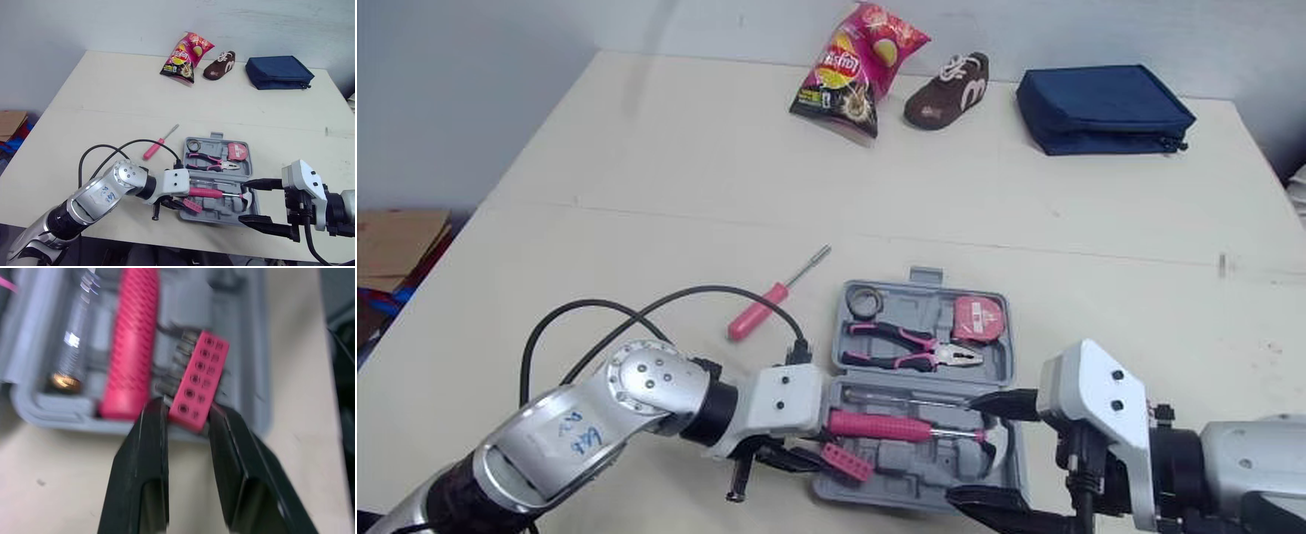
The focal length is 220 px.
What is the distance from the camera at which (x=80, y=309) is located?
129mm

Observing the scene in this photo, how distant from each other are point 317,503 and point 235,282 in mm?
142

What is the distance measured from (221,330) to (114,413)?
0.079 m

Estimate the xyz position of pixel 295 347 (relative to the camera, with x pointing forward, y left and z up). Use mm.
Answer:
(140, -77, 35)

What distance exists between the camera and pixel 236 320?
0.439 ft

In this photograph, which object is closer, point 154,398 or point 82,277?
point 154,398

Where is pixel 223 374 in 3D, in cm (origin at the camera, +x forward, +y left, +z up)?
(12.3, -2.6, 1.4)

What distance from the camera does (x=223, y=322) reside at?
0.132 meters

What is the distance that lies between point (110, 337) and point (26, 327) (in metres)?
0.041

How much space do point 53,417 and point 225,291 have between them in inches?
4.87

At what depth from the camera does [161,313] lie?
0.125 m

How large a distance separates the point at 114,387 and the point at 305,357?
0.120 metres

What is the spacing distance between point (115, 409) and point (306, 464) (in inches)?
4.32

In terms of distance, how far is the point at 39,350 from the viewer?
10.3 centimetres

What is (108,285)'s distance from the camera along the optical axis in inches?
5.17

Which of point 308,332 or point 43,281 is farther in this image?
point 308,332

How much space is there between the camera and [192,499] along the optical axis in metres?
0.112

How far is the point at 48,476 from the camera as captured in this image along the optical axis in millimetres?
117

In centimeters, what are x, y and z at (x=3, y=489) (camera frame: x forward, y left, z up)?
(11.6, 9.4, -4.8)

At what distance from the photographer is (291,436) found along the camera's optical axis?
0.410 ft

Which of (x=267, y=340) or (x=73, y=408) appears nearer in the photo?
(x=73, y=408)
